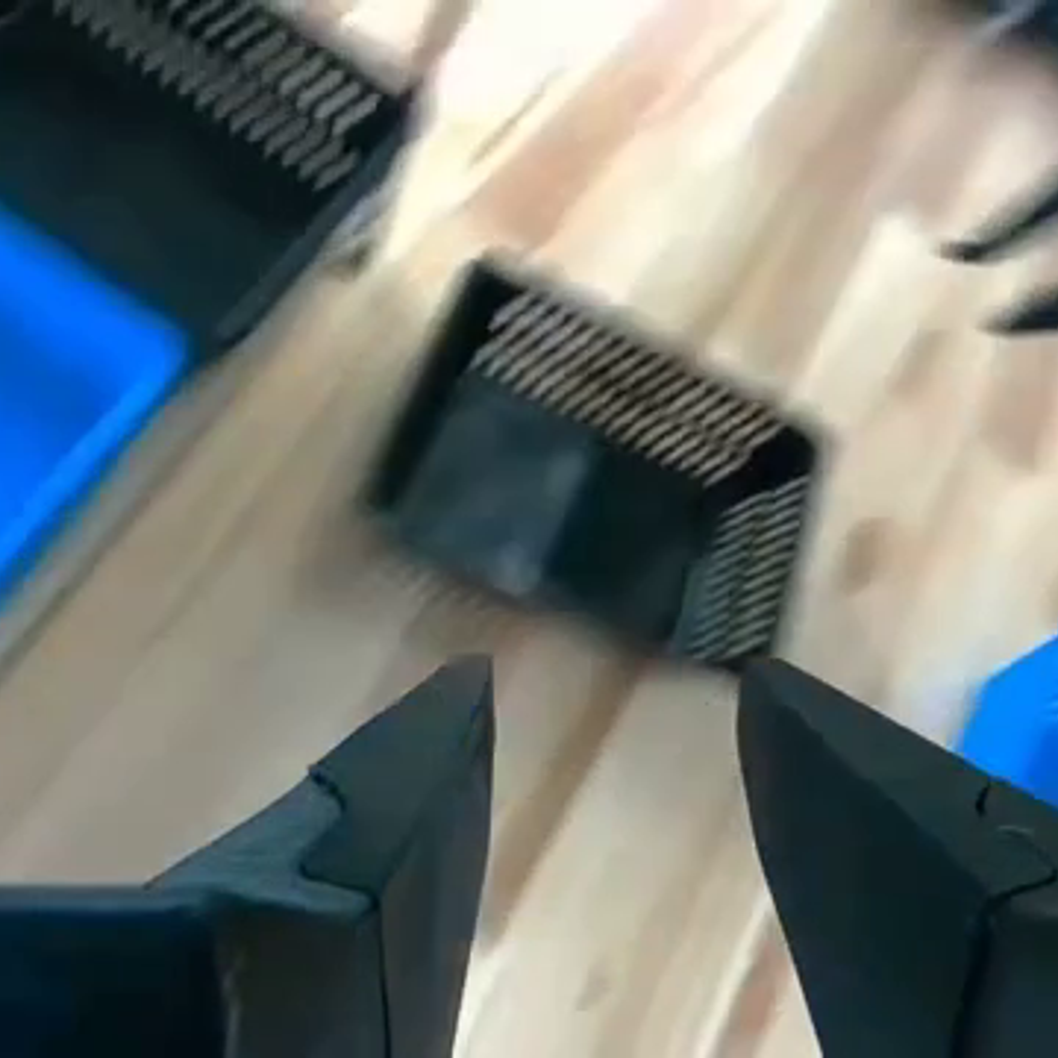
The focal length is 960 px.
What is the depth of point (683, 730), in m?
0.379
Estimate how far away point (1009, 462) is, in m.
0.483
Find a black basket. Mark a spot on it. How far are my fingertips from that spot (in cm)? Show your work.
Where the fingertips would meet: at (635, 704), depth ≈ 11.0 cm
Black basket: at (589, 480), depth ≈ 39.9 cm
Forward = object depth - fingertip depth = 39.9 - 11.0 = 28.9 cm
Right of the fingertips ≈ 0.7 cm
Down from the fingertips ≈ -4.3 cm
Distance = √(forward² + right² + down²) = √(28.9² + 0.7² + (-4.3)²) = 29.2 cm
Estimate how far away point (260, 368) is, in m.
0.367
